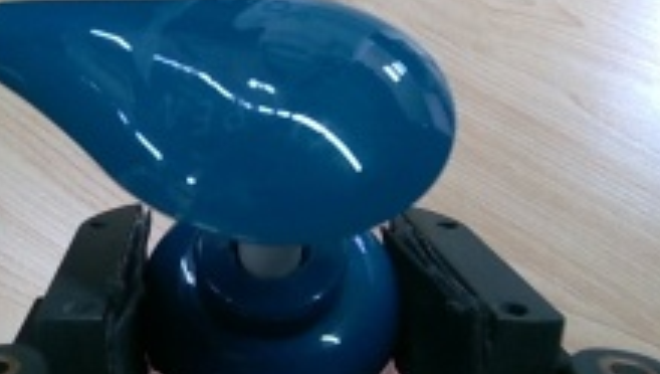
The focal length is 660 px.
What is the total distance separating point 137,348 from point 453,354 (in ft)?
0.126

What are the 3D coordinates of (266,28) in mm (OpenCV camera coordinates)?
(-6, -15, 61)

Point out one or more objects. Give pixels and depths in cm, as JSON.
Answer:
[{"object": "blue pump", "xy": [221, 110], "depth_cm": 5.7}]

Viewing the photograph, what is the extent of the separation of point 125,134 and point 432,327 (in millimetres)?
47

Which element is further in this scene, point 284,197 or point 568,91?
point 568,91

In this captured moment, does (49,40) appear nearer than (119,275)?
Yes

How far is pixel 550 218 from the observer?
0.270m

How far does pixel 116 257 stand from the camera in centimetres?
8.1

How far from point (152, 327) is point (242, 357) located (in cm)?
1.4

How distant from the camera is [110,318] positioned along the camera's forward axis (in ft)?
0.225

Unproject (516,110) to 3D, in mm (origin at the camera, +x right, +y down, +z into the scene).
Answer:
(79, -33, 305)

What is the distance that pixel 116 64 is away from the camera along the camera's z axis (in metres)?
0.056

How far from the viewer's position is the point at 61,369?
0.067 metres

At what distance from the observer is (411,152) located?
2.40 inches

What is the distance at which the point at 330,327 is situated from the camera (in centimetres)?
7.9

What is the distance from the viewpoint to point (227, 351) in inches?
3.04

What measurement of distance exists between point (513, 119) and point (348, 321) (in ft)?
0.778
